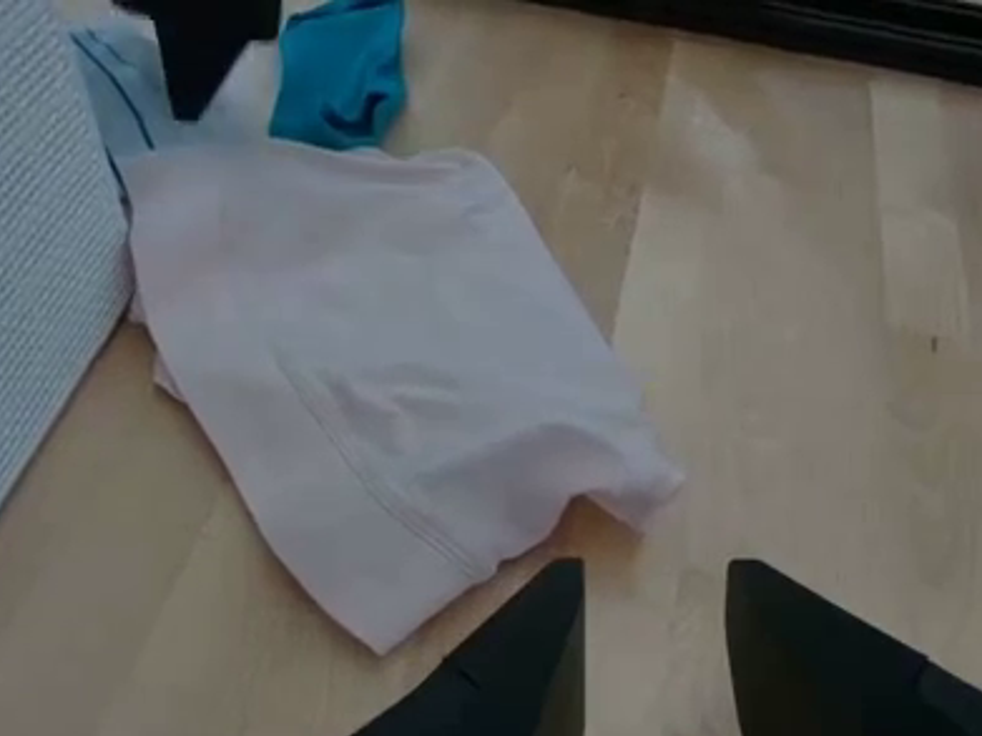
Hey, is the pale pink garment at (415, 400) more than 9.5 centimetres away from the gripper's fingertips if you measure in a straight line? yes
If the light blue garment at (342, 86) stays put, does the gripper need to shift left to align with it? yes
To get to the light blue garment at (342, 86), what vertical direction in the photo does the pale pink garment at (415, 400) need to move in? up
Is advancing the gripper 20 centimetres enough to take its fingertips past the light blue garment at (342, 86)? no
